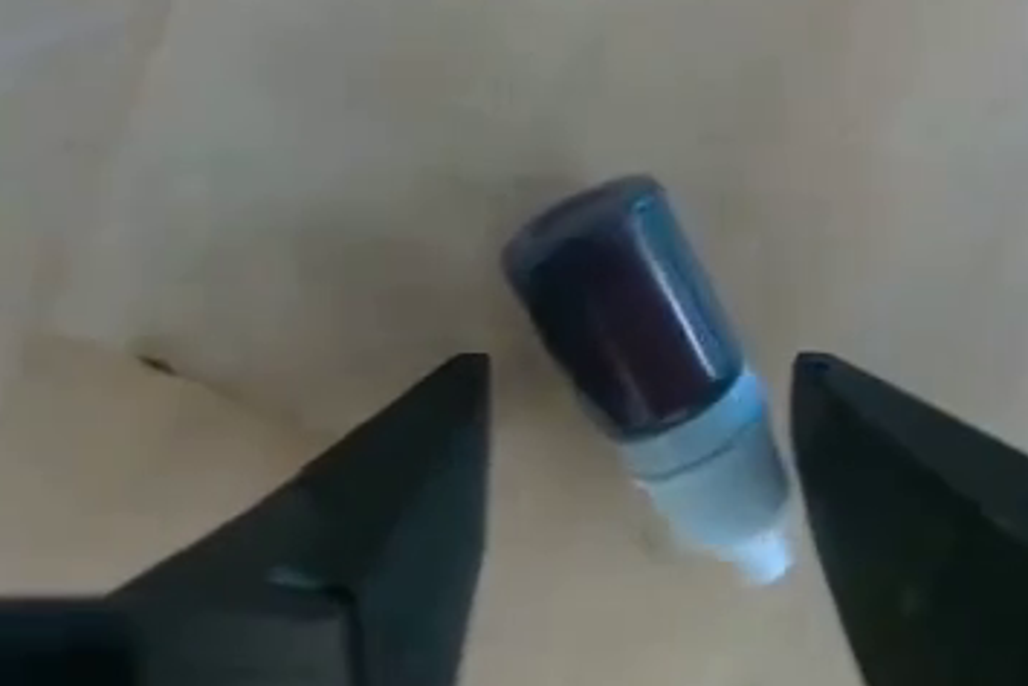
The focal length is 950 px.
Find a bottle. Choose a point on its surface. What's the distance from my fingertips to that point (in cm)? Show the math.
Where the fingertips would meet: pixel (664, 407), depth ~ 10.9 cm
Bottle: pixel (606, 273), depth ~ 9.1 cm
Ahead = object depth - fingertip depth = 9.1 - 10.9 = -1.8 cm
Right of the fingertips ~ -0.7 cm
Down from the fingertips ~ -1.6 cm
Straight-line distance = sqrt(ahead**2 + right**2 + down**2) = sqrt((-1.8)**2 + (-0.7)**2 + (-1.6)**2) = 2.5 cm
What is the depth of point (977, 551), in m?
0.067
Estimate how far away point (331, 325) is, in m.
0.104
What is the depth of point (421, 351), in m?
0.106
